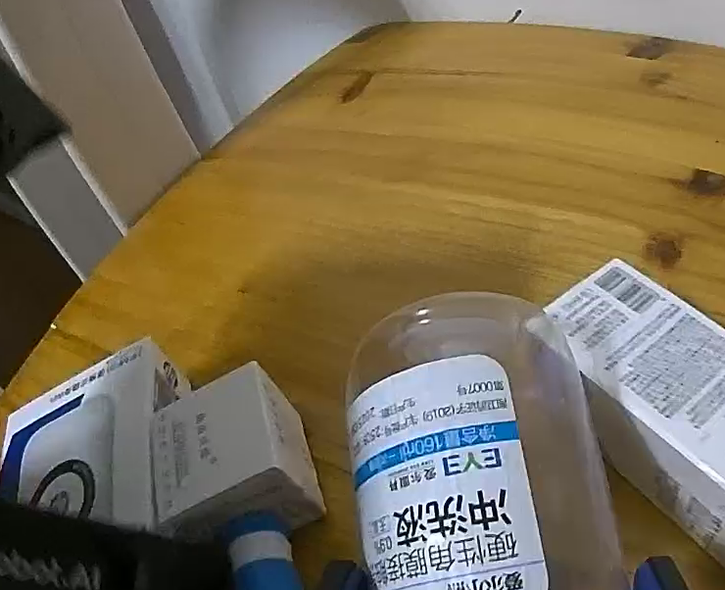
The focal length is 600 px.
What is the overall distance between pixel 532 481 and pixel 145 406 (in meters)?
0.130

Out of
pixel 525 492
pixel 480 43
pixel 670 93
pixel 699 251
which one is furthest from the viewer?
pixel 480 43

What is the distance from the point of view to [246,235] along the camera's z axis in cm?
29.0

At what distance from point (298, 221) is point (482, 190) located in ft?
0.281

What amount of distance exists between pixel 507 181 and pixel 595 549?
186 millimetres

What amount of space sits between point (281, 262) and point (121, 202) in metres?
0.135

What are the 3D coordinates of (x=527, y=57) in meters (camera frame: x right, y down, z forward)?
(0.090, -0.145, 0.335)

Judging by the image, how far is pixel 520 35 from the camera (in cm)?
35.8

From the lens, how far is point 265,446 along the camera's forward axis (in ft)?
0.520

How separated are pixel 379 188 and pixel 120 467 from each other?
169 mm

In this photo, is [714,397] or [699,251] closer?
[714,397]

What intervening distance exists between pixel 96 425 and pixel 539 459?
147 millimetres

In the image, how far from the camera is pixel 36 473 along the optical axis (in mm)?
181

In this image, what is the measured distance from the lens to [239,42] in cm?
52.8

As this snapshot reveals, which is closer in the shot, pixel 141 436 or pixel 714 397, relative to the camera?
pixel 714 397

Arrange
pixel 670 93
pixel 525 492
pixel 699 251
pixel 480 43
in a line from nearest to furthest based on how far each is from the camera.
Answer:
1. pixel 525 492
2. pixel 699 251
3. pixel 670 93
4. pixel 480 43

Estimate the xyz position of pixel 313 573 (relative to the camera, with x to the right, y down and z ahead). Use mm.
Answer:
(-17, 78, 160)

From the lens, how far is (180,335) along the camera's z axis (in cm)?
25.5

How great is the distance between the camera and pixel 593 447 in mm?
113

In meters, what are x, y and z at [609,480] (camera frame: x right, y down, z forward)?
(0.067, 0.050, 0.149)

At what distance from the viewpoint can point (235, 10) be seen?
504 mm

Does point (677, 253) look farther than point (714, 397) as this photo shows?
Yes

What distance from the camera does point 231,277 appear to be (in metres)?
0.270
